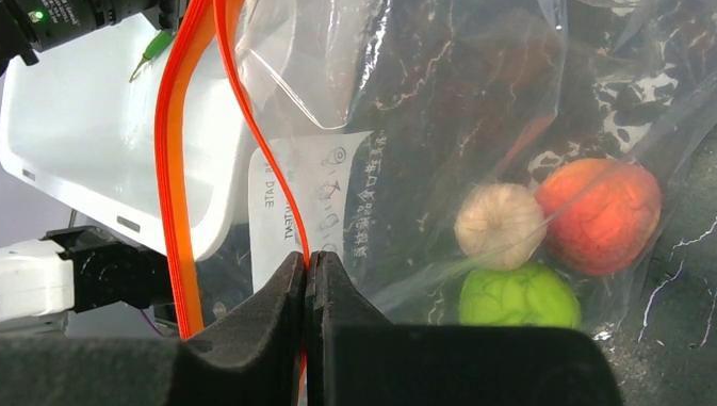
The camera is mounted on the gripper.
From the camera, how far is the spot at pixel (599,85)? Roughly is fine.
About 30 centimeters
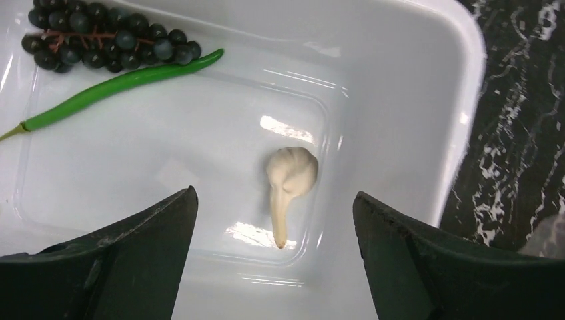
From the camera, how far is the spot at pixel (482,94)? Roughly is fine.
About 36 centimeters
